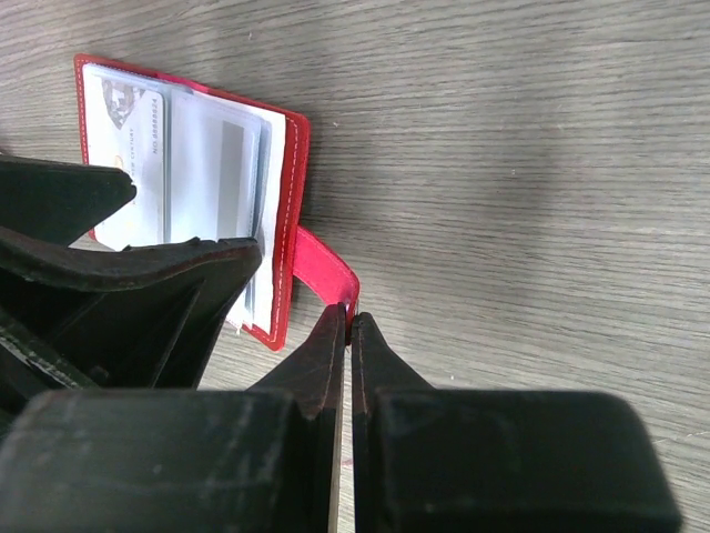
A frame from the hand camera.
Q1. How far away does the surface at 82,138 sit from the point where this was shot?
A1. roughly 23.8cm

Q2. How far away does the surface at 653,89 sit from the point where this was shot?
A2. roughly 11.9cm

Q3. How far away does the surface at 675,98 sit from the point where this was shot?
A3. roughly 11.8cm

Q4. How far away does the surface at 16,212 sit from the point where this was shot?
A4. roughly 16.3cm

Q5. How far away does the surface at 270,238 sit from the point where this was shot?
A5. roughly 17.5cm

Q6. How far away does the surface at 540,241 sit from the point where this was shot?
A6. roughly 14.5cm

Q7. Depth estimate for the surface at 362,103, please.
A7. roughly 16.2cm

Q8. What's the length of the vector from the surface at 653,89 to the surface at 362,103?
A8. roughly 9.2cm

